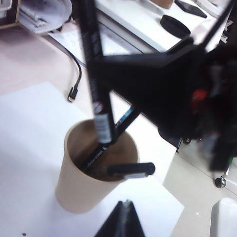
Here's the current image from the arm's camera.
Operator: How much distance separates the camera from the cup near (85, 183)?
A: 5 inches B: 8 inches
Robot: B
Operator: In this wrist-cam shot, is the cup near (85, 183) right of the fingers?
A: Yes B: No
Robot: B
